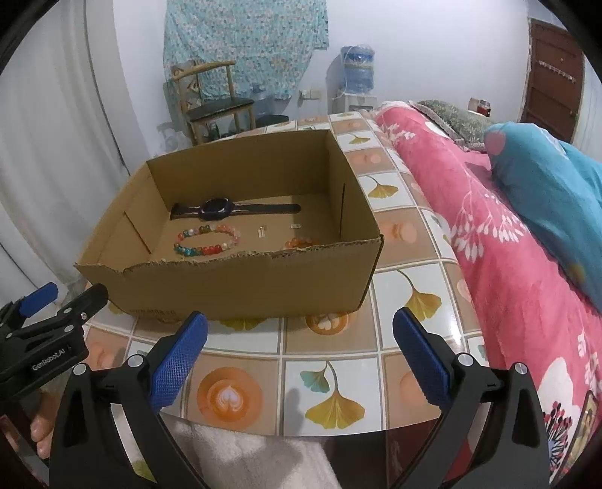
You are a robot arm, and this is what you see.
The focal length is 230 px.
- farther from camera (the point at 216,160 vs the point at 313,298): point at 216,160
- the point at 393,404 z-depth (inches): 6.5
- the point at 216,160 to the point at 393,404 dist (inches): 14.9
